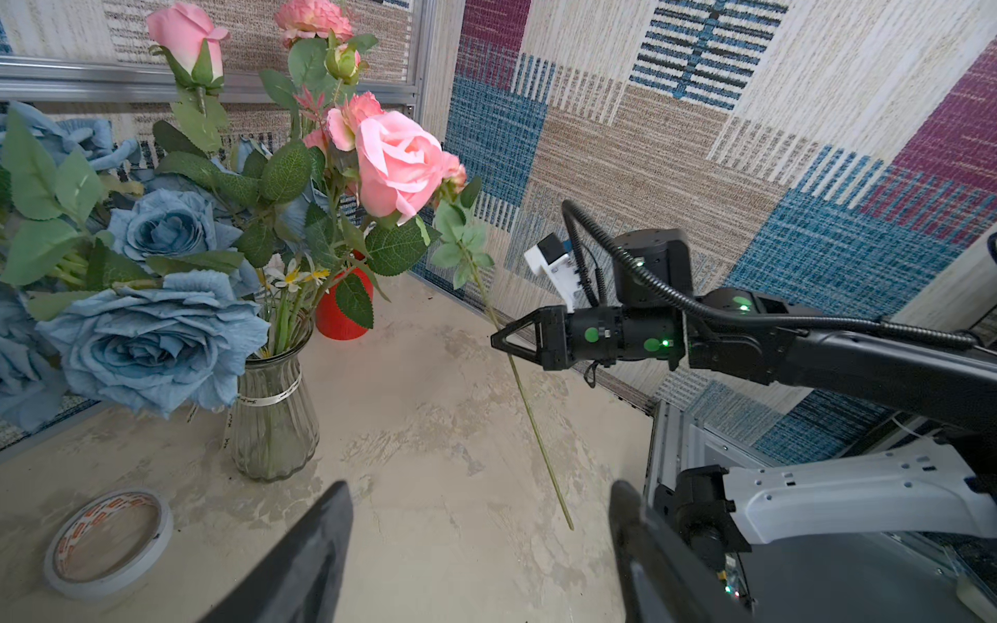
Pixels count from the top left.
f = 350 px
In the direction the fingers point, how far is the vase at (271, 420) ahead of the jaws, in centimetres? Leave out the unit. 23.9
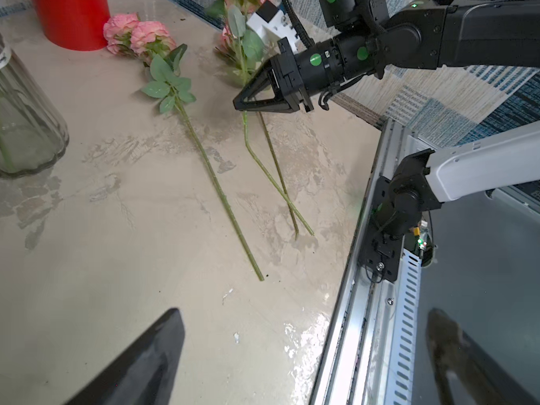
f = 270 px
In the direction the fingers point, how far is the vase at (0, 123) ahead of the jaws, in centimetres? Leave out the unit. 21.2
